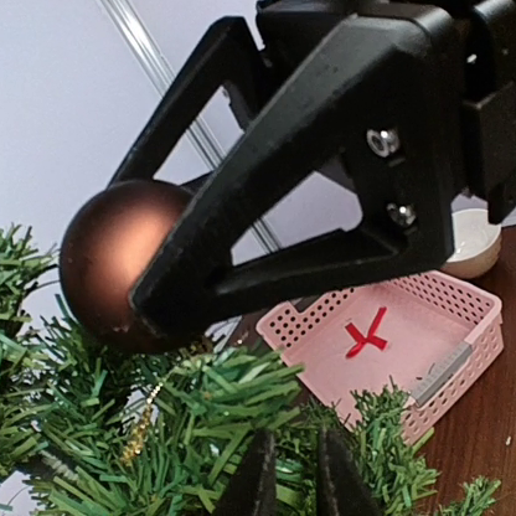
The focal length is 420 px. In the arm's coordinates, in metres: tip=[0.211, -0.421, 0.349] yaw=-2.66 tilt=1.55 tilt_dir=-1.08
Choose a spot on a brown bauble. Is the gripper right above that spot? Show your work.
Brown bauble: at (120, 230)
Spot straight below the gripper: below the image
Error right in the image ≈ -0.011 m
Error up in the image ≈ 0.019 m
Image right, in the arm's axes = (cos(yaw), sin(yaw)) = (cos(-2.66), sin(-2.66)) = (-0.886, -0.463)
Image up, in the arm's axes = (-sin(yaw), cos(yaw)) = (0.463, -0.886)
Move = error right × image right + error up × image up = -0.011 × (-0.886, -0.463) + 0.019 × (0.463, -0.886) = (0.019, -0.012) m
Goal = tip + move = (0.211, -0.421) + (0.019, -0.012) = (0.230, -0.433) m
Length of the move = √(0.019² + (-0.012)²) = 0.022 m
Lined up (within 0.02 m)? 0.022 ≥ 0.02, so no
